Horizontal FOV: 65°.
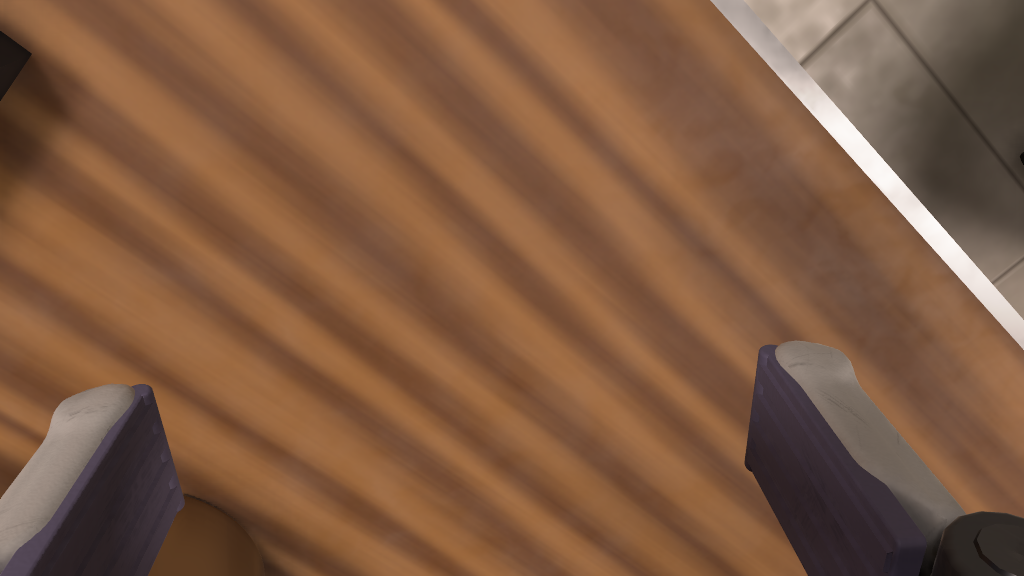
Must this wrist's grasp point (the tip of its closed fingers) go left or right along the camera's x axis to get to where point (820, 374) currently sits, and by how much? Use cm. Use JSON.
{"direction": "right", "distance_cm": 5.4}

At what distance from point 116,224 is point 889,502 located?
1.477ft

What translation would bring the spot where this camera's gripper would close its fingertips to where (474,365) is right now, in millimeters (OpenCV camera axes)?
(-16, 27, 378)

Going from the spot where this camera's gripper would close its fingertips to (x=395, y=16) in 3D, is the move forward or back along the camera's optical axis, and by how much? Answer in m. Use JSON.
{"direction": "forward", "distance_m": 0.278}

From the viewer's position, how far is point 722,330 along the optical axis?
51.2 centimetres

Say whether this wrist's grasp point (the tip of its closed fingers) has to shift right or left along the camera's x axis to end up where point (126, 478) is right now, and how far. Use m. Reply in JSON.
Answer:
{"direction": "left", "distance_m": 0.048}

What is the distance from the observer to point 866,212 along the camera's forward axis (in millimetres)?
481

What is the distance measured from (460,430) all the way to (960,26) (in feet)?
3.868

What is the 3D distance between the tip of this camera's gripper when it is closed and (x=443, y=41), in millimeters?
324

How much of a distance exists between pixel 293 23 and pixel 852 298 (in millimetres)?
369

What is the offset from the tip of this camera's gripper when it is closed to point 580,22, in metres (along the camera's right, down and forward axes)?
(0.044, -0.161, 0.285)

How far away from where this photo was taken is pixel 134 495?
0.117 metres

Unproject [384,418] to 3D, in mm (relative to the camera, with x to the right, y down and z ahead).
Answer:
(-84, 86, 526)

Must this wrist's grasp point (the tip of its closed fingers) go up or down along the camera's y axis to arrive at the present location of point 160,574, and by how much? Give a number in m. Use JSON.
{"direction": "down", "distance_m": 0.147}

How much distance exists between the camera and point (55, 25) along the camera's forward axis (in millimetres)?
403

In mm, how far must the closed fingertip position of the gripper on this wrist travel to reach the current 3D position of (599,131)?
336

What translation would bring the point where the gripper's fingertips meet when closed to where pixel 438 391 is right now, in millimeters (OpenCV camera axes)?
(-40, 45, 385)

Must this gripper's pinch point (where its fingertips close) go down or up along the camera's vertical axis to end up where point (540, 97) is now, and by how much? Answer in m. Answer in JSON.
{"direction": "up", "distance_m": 0.126}

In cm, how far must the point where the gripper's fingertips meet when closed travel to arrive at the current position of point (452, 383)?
38.6

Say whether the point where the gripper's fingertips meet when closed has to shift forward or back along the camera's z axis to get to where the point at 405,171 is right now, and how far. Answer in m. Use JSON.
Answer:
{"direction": "forward", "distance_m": 0.316}
